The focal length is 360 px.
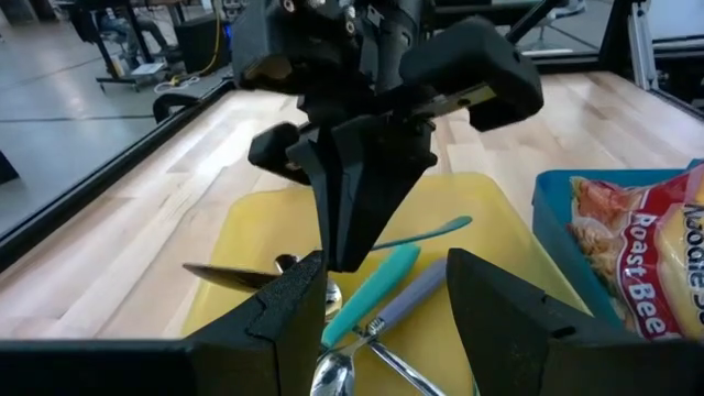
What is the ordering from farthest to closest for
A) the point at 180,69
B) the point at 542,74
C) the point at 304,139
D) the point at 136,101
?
the point at 180,69, the point at 136,101, the point at 542,74, the point at 304,139

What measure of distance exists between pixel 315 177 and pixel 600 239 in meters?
0.16

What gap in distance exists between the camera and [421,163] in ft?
0.64

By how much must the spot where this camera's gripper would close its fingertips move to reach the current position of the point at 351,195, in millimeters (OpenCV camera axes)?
(-12, -22, 75)

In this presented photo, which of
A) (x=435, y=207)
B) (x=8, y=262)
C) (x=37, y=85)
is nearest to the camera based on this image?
(x=435, y=207)

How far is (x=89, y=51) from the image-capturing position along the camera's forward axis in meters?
5.03

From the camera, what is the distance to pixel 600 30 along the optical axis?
2.234 feet

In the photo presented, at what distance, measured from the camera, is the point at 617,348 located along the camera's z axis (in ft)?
0.15

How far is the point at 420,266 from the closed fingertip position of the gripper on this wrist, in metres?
0.17

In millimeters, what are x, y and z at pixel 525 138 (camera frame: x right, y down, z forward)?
(216, -81, 450)

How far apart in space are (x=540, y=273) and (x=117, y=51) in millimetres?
5217

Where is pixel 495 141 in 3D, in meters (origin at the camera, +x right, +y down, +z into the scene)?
(0.177, -0.076, 0.447)

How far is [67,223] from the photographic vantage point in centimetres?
37.3

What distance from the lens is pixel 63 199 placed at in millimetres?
383

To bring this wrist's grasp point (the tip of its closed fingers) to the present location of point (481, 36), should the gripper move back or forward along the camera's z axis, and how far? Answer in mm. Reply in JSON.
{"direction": "forward", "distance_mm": 22}

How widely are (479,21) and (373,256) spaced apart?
19.2 cm

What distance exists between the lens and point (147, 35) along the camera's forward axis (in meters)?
4.23

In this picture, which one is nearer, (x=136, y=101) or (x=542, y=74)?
(x=542, y=74)

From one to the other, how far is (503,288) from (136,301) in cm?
28.7

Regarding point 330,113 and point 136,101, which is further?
point 136,101

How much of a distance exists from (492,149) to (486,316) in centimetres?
38.8

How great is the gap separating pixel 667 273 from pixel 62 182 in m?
3.11

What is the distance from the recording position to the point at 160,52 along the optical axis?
4295 mm

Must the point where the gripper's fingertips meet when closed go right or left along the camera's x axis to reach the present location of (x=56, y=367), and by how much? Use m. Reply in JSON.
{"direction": "left", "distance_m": 0.041}

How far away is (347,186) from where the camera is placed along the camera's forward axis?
187 mm

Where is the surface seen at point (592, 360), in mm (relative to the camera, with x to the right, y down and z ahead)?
(33, 22, 49)

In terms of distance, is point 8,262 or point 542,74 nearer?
point 8,262
